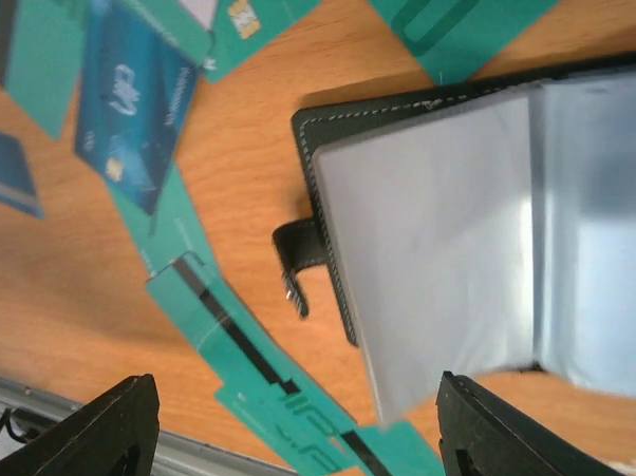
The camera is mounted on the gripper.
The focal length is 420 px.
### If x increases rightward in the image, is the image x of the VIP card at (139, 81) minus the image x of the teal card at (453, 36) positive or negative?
negative

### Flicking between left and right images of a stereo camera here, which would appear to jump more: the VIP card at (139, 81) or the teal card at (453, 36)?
the teal card

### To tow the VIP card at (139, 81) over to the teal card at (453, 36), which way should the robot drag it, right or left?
right

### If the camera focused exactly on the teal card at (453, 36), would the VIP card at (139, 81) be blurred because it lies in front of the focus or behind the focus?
behind the focus

